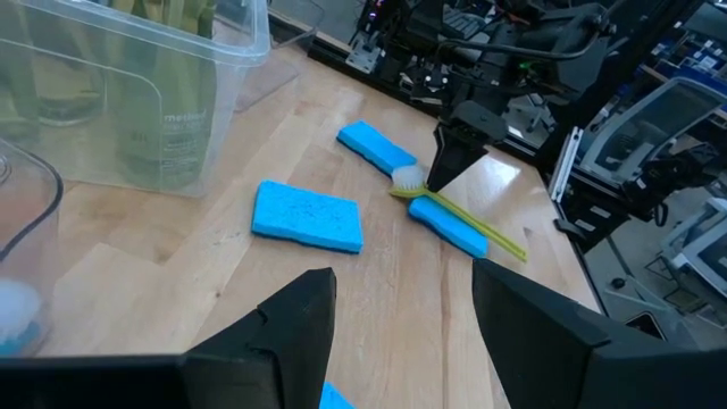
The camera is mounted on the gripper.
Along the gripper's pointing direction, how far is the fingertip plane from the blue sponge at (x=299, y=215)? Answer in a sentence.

The along-axis distance from the fingertips to the blue sponge at (x=299, y=215) works out to 0.229 metres.

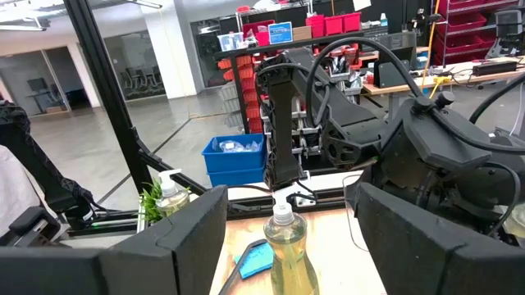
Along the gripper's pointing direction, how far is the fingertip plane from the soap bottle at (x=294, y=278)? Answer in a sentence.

The along-axis distance from the fingertips to the soap bottle at (x=294, y=278) works out to 0.190 metres.

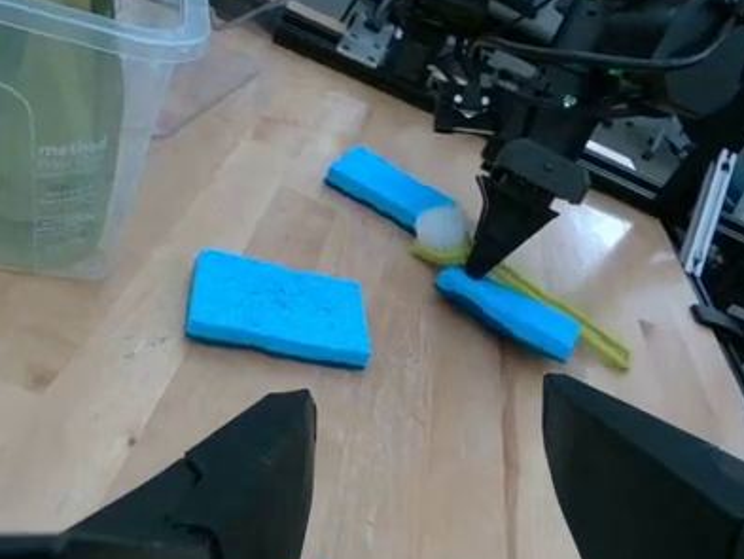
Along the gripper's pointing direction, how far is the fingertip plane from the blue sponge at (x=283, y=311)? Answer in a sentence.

The along-axis distance from the fingertips to the blue sponge at (x=283, y=311) works out to 0.232 metres.

